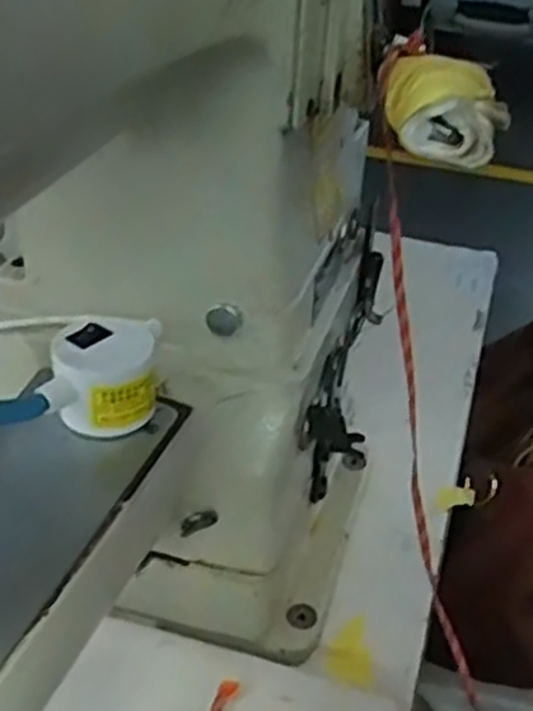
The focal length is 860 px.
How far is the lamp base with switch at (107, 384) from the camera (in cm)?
32.2
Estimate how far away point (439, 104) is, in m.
0.284
